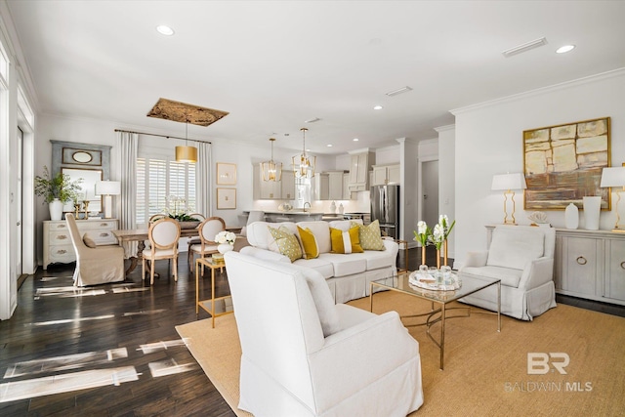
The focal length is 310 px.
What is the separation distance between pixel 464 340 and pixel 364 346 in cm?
170

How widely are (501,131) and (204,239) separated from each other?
16.5ft

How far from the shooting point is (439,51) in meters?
3.30

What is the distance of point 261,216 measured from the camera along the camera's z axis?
23.0 ft

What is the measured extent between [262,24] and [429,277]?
9.20ft

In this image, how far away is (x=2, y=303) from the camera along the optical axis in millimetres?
3086

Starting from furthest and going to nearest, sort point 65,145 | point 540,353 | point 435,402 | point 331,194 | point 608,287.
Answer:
point 331,194 → point 65,145 → point 608,287 → point 540,353 → point 435,402

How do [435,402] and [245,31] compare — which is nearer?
[435,402]

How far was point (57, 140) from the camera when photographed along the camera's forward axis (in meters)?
5.87

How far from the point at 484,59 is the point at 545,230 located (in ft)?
6.99

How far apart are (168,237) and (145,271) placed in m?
0.98

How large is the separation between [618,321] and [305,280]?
3683 millimetres

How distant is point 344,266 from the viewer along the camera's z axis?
3.74m

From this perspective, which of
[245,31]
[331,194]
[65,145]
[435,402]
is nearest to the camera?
[435,402]

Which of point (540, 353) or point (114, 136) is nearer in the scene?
point (540, 353)

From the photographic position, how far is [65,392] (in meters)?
1.98

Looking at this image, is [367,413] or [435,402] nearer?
[367,413]

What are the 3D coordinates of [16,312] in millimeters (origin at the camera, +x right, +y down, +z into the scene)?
(-3166, 1116, 3283)

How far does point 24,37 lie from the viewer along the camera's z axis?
312 cm

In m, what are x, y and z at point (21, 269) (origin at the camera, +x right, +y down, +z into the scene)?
(-4.67, 0.97, 4.94)

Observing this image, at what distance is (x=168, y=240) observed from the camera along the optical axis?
4742 mm

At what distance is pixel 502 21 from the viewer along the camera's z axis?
277 cm

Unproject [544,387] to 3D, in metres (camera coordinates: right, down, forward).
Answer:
(1.55, 1.19, 2.05)
